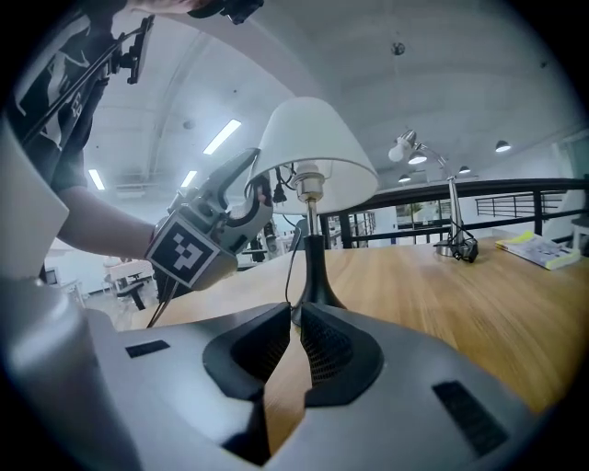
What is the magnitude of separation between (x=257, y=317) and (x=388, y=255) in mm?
547

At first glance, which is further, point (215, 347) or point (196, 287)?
point (196, 287)

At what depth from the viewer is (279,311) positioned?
0.09 metres

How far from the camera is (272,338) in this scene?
7.7 centimetres

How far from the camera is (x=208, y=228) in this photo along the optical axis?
0.12 metres

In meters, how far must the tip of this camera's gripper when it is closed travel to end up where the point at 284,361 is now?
0.12

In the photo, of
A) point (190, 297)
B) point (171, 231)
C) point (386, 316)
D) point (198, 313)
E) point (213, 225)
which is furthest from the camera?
point (190, 297)

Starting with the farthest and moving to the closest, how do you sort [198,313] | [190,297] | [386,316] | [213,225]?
[190,297]
[198,313]
[386,316]
[213,225]

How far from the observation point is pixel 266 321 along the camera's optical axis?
0.242 feet

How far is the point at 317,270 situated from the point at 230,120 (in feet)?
9.65

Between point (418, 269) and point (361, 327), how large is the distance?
1.282 feet

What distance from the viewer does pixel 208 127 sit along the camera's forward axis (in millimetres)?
2492

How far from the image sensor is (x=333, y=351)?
0.06 meters

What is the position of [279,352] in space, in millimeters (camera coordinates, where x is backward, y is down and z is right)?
(-83, 87, -12)

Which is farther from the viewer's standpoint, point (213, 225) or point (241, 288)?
point (241, 288)

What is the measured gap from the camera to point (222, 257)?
118 millimetres

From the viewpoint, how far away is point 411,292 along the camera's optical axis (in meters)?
0.22

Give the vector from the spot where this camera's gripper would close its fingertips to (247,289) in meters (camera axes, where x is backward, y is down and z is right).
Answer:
(-0.299, 0.118, -0.144)

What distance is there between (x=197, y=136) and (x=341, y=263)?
4.24 metres

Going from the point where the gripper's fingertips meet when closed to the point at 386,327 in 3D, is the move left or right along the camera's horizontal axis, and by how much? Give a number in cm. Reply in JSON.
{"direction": "right", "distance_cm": 5.6}

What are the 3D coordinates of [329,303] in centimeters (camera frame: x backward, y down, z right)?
(-18.8, 10.0, 5.1)

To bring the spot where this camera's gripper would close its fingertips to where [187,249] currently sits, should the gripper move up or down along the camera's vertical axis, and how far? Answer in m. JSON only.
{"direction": "up", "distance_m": 0.040}

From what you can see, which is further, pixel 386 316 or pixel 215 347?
pixel 386 316

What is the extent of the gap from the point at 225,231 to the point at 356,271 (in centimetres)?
38.5

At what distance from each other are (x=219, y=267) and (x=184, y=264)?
0.108 feet

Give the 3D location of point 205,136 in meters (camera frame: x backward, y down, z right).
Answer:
(-2.722, -2.495, -2.275)

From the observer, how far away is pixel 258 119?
8.962ft
